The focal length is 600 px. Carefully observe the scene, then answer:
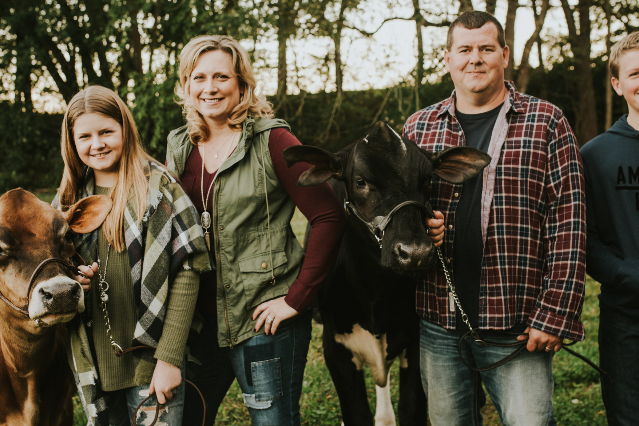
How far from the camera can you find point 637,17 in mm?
21947

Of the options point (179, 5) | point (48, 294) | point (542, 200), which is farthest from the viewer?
point (179, 5)

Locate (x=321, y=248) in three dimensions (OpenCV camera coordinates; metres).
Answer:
(0.01, 0.15, 2.58)

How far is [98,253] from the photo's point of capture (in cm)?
262

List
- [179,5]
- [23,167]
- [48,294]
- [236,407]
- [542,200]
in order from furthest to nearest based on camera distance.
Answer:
[23,167], [179,5], [236,407], [542,200], [48,294]

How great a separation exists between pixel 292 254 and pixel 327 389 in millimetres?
2879

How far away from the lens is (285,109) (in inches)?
607

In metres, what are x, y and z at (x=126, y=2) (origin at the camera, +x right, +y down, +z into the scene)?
(-5.27, -5.75, 15.82)

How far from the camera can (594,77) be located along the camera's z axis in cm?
2222

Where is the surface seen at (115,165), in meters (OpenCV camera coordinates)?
(-0.93, -0.22, 2.69)

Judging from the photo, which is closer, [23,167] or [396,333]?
[396,333]

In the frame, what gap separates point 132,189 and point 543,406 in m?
1.98

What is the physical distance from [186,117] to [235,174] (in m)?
0.44

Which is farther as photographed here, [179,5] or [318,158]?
[179,5]

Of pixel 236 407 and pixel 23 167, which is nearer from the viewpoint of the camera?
pixel 236 407

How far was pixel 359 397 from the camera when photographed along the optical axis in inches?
136

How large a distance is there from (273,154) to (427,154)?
79cm

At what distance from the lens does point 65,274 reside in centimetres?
243

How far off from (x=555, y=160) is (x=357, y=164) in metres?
0.90

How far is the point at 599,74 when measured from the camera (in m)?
21.9

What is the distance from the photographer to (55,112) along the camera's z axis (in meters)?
24.1

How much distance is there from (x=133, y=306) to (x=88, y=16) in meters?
21.1

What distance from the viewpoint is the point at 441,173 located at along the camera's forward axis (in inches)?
111
